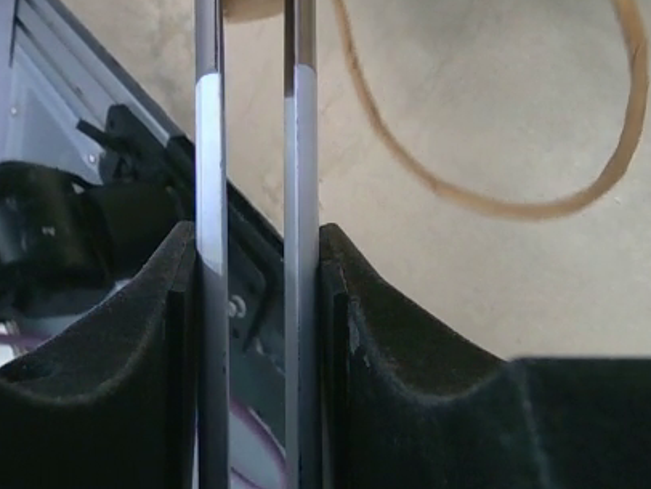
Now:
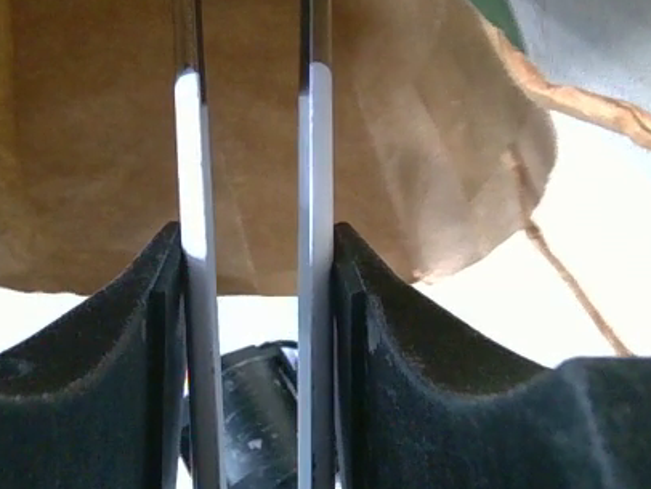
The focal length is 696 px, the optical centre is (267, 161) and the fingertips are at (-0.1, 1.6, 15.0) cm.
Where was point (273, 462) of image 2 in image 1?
[64, 248]
